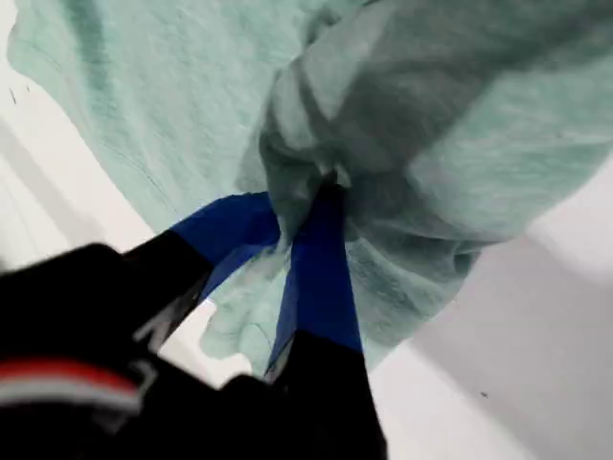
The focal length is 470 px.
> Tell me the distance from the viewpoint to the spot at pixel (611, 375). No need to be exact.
I'd say 139 millimeters.
